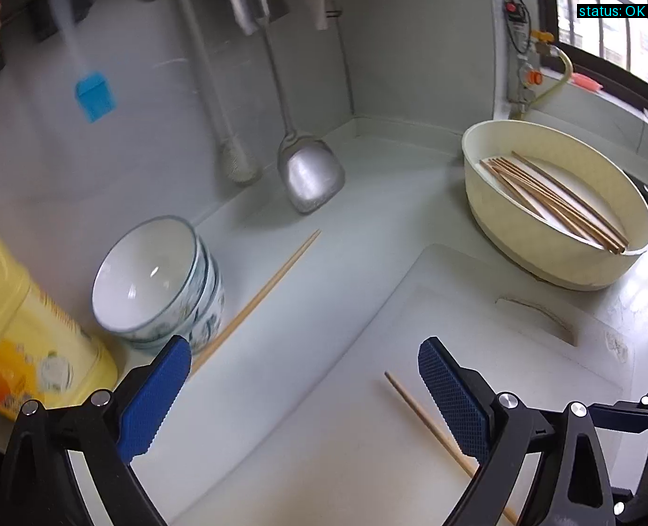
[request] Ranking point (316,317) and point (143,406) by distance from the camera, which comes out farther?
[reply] Point (316,317)
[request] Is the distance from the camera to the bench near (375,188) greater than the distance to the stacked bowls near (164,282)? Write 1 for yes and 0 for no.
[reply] 1
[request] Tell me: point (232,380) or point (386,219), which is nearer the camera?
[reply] Point (232,380)
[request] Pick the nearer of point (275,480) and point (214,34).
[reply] Point (275,480)
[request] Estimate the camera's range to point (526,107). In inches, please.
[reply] 18.4 inches
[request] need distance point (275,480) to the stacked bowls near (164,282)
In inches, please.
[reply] 7.6 inches
